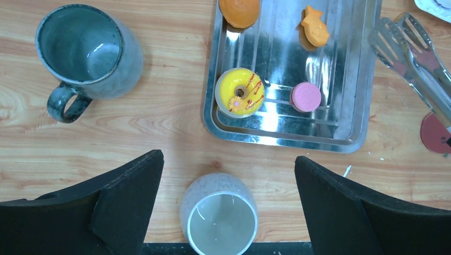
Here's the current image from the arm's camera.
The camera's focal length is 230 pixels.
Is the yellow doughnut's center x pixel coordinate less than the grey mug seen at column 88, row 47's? No.
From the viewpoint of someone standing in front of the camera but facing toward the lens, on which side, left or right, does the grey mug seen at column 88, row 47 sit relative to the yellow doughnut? Right.
